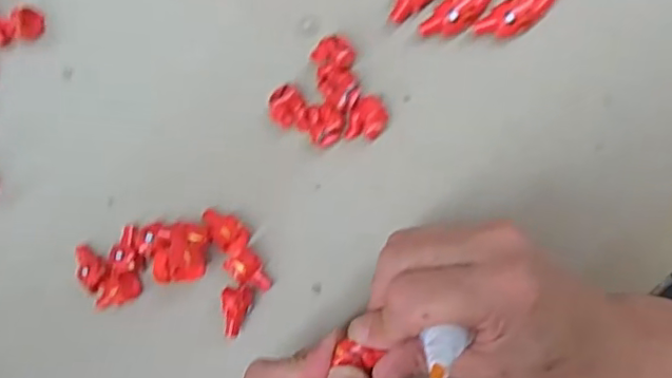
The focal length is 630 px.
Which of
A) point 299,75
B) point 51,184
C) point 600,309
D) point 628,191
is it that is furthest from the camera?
point 51,184

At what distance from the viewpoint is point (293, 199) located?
0.330m

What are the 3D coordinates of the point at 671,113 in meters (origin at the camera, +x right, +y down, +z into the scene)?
(0.161, -0.036, 0.291)

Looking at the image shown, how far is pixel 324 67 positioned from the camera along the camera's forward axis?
12.64 inches

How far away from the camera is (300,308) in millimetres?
324

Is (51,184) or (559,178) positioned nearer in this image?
(559,178)

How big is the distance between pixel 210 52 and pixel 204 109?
29 mm

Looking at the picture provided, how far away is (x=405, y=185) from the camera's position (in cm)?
31.1

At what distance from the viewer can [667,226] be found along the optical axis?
11.57 inches

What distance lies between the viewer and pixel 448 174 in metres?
0.307

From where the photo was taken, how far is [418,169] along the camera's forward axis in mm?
312

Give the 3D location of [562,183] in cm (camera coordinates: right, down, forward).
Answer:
(11.0, -0.3, 29.5)

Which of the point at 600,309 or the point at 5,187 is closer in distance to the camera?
the point at 600,309

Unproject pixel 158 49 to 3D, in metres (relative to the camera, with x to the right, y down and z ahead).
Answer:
(-0.090, -0.071, 0.345)

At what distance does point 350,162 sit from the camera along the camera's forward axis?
323 millimetres

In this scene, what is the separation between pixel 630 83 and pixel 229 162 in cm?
20.5

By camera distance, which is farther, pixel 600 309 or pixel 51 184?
pixel 51 184

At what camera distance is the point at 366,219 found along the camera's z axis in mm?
318

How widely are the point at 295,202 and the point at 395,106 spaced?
7.1 cm

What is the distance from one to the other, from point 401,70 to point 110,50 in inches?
6.07

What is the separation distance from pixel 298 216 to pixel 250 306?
0.175 feet

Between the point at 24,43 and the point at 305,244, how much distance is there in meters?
0.190

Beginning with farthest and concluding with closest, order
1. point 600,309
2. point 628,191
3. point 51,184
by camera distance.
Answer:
1. point 51,184
2. point 628,191
3. point 600,309
